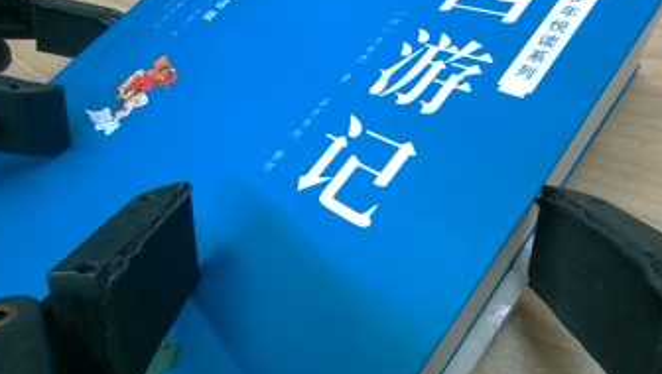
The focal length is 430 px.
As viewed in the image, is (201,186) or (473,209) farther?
(201,186)

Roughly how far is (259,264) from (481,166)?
47mm

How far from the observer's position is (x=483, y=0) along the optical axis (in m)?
0.103

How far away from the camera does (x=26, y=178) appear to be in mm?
134

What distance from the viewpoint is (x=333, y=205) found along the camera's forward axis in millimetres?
87

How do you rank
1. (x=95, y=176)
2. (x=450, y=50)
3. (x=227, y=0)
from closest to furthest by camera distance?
(x=450, y=50), (x=95, y=176), (x=227, y=0)

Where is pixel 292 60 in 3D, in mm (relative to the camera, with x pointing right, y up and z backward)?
(-11, 35, -117)

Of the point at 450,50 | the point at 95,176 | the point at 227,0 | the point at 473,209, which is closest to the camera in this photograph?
the point at 473,209

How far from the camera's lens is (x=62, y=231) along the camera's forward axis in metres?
0.107

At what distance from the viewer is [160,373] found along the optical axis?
8.1 centimetres

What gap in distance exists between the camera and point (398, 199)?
83mm

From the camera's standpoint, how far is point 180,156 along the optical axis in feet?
0.364

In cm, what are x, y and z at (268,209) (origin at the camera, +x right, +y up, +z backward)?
(-1.3, -0.5, -9.2)

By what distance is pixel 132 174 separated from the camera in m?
0.120

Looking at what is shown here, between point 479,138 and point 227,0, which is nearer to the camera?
point 479,138

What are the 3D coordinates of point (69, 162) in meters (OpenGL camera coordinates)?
(-0.083, 0.008, -0.135)

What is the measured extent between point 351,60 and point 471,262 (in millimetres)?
59

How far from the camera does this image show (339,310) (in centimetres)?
7.6

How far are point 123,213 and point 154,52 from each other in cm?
9.8

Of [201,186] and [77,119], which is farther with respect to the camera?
[77,119]

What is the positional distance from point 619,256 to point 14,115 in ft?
0.506

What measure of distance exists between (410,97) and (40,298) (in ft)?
0.314

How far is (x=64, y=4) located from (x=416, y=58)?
0.166 m
